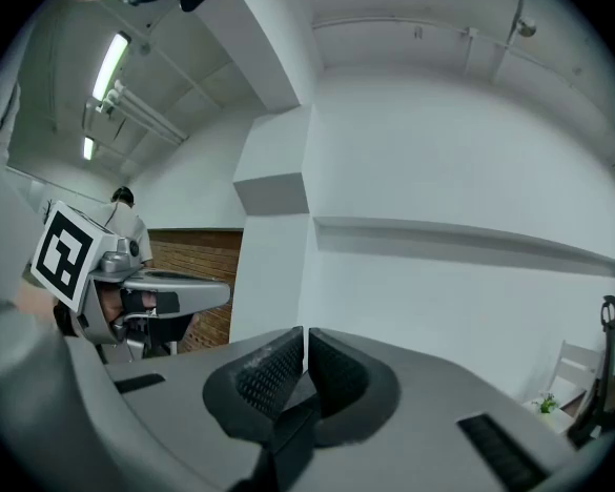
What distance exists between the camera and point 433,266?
0.696 meters

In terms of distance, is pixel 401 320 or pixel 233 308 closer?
pixel 401 320

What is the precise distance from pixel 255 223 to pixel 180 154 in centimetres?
197.2

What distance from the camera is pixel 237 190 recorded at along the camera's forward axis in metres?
0.822

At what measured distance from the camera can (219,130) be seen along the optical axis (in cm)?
138.7

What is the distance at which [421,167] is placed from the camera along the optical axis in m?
0.659

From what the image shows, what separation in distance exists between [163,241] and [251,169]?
1.776 metres

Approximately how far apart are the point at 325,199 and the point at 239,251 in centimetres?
75.7

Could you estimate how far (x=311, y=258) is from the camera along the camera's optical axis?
0.833 m

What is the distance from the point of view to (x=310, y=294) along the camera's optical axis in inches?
33.35

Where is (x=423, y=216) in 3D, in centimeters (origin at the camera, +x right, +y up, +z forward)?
(52.3, 13.7, 62.6)

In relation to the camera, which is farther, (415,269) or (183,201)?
(183,201)

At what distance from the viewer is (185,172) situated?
1.442 m

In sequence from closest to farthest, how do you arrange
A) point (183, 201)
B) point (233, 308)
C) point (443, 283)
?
1. point (443, 283)
2. point (233, 308)
3. point (183, 201)

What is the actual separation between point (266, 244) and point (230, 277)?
20.83 inches

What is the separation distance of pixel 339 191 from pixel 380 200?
0.206 m

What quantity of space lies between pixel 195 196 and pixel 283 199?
3.537 ft

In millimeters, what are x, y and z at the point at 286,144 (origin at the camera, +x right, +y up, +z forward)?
(-104, 516, 726)

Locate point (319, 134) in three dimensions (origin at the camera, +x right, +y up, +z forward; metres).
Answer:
(0.072, 0.665, 0.832)

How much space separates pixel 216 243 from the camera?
1.244 m

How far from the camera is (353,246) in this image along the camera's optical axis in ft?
2.804

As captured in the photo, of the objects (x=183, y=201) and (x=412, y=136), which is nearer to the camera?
(x=412, y=136)

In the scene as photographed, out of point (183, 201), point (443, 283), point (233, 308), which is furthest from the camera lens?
point (183, 201)
